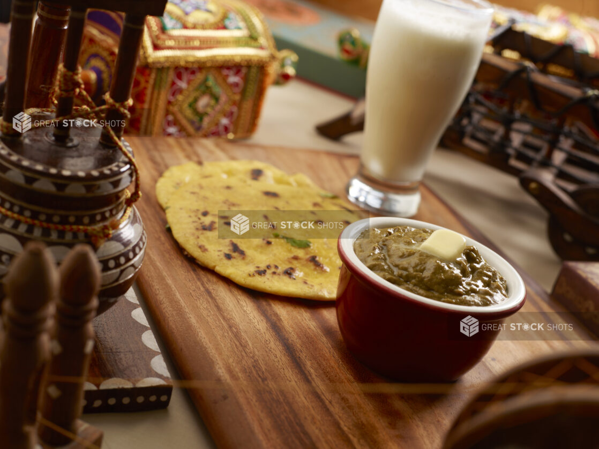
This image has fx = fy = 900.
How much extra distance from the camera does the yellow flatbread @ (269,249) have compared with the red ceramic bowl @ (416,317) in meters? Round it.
0.13

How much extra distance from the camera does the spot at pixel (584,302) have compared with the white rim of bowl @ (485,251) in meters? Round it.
0.13

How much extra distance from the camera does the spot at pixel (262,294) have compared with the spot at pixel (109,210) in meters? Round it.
0.11

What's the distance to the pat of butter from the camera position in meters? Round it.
0.52

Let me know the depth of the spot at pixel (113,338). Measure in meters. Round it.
0.51

